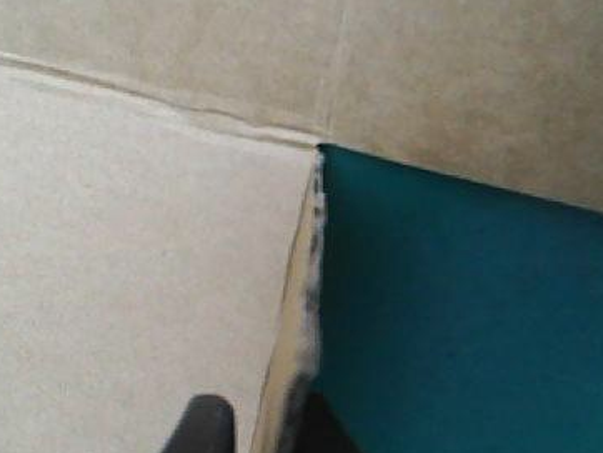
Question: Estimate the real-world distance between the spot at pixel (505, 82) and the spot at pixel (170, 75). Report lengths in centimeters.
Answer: 5.7

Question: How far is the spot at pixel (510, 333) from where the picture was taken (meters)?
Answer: 0.153

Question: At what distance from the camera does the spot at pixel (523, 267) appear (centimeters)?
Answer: 14.7

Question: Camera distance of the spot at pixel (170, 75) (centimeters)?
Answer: 14.6

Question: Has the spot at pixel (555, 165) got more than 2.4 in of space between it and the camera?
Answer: yes

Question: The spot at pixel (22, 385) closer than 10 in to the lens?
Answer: yes

